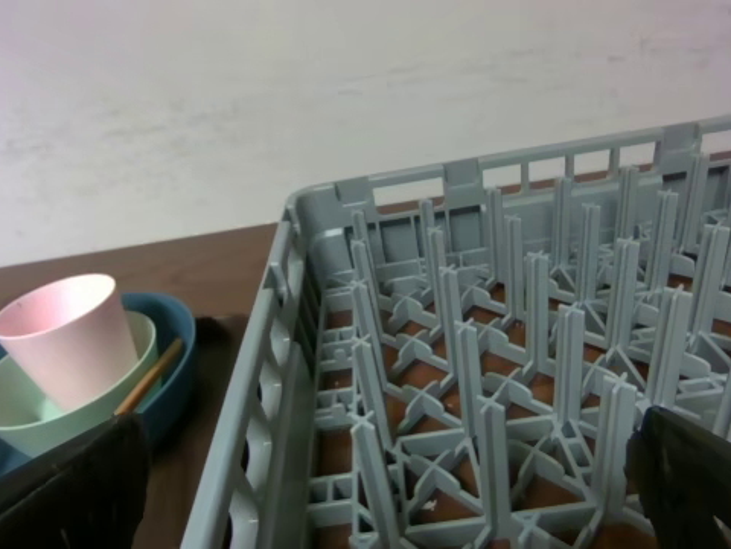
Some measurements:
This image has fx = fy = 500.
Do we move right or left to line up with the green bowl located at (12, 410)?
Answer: left
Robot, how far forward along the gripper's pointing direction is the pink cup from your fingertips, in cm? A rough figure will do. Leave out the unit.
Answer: 19
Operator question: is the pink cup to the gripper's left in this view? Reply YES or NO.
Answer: YES
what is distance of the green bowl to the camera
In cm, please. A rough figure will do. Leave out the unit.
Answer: 34
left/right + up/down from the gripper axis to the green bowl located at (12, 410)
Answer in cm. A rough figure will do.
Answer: 26 to the left and 16 down
